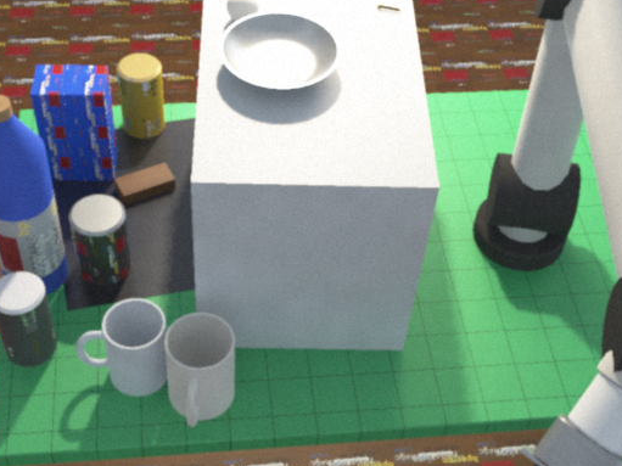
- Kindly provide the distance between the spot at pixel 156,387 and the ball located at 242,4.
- approx. 1.6 feet
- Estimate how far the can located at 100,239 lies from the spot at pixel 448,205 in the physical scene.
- approx. 1.7 feet
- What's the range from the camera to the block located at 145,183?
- approx. 4.9 feet
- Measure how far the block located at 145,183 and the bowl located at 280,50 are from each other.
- approx. 1.2 feet
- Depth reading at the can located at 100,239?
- approx. 4.3 feet
